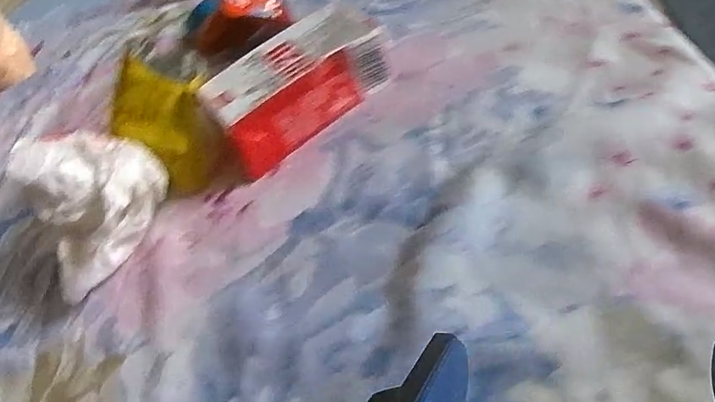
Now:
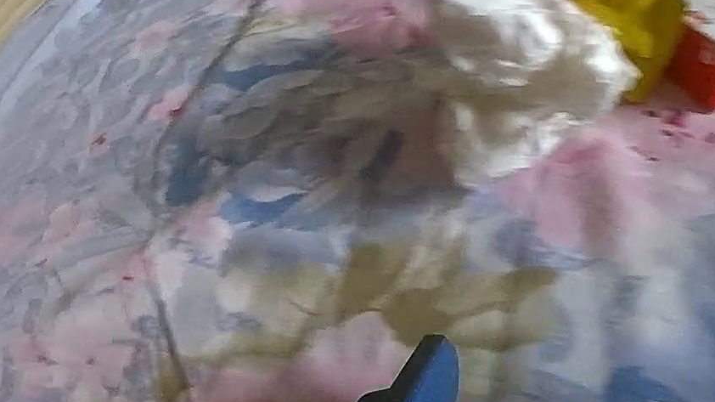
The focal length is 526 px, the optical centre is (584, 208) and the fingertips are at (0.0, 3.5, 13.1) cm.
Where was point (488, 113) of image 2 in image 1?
[82, 239]
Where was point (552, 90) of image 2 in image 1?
[103, 213]
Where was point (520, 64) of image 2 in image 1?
[72, 203]
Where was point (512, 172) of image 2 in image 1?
[100, 281]
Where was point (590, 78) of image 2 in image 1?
[110, 200]
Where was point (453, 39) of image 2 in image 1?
[35, 198]
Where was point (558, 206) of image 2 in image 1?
[130, 302]
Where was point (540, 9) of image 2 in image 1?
[75, 156]
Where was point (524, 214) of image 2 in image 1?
[112, 312]
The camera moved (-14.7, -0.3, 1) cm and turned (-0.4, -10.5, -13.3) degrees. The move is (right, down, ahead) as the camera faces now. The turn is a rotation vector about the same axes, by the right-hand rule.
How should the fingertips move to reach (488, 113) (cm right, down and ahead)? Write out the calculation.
In image 1: (82, 239)
Lens distortion: too large to triangulate
Estimated depth ≈ 16.2 cm
Right of the camera = (x − centre x) × depth / focal length = (488 − 584) × 16.2 / 526 = -3.0 cm
Down from the camera = (y − centre y) × depth / focal length = (113 − 208) × 16.2 / 526 = -2.9 cm
From the fingertips = (right, down, depth) − fingertips = (-3.0, -2.9, 16.2) − (0.0, 3.5, 13.1) = (-3.0, -6.4, 3.1) cm
Between the fingers? no
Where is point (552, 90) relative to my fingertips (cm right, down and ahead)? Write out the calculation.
In image 1: (103, 213)
Lens distortion: too large to triangulate
Estimated depth ≈ 15.9 cm
Right of the camera = (x − centre x) × depth / focal length = (552 − 584) × 15.9 / 526 = -1.0 cm
Down from the camera = (y − centre y) × depth / focal length = (90 − 208) × 15.9 / 526 = -3.6 cm
From the fingertips = (right, down, depth) − fingertips = (-1.0, -3.6, 15.9) − (0.0, 3.5, 13.1) = (-1.0, -7.1, 2.8) cm
Between the fingers? no
